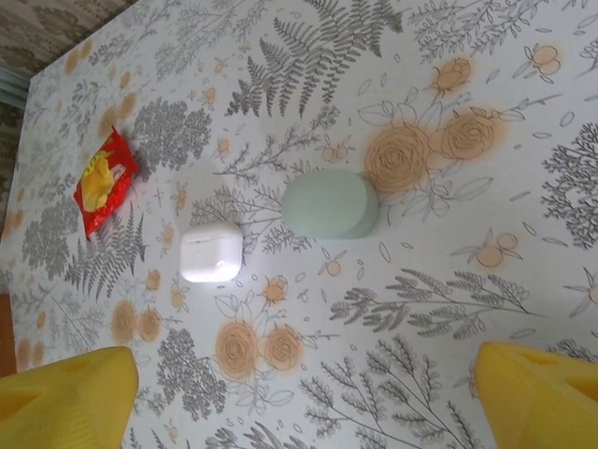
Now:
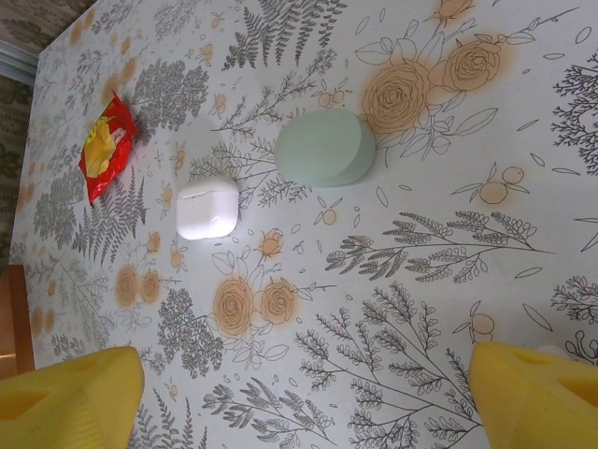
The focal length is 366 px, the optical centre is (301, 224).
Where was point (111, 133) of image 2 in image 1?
[110, 168]
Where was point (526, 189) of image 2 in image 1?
[519, 255]
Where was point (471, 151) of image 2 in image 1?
[468, 215]
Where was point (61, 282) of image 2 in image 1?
[51, 315]
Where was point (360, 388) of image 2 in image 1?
[364, 437]
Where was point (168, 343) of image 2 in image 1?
[168, 384]
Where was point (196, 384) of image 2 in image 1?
[198, 427]
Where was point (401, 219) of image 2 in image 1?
[403, 275]
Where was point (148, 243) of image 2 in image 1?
[147, 281]
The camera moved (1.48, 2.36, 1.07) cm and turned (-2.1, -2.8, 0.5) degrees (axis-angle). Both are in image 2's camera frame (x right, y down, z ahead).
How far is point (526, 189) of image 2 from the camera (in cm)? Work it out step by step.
Match in image 1: (519, 255)
Lens distortion: small
With the camera's turn undone = (519, 255) rotated by (2.1, 2.8, -0.5) degrees = (544, 240)
Disparity in y = 240 - 189 = 51 px
Pixels from centre = 240 - 224 = 16 px
Depth = (focal length · move down - pixels from centre · move ahead) / disparity = (366 · 2.36 - 16 · 1.07) / 51 = (863.76 - 17.12) / 51 = 846.64 / 51 = 16.6 cm
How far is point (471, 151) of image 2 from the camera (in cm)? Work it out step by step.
Match in image 1: (468, 215)
Lens distortion: small
With the camera's turn undone = (468, 215) rotated by (2.1, 2.8, -0.5) degrees = (490, 200)
Disparity in y = 200 - 151 = 49 px
Pixels from centre = 200 - 224 = -24 px
Depth = (focal length · move down - pixels from centre · move ahead) / disparity = (366 · 2.36 - (-24) · 1.07) / 49 = (863.76 - (-25.68)) / 49 = 889.44 / 49 = 18.2 cm
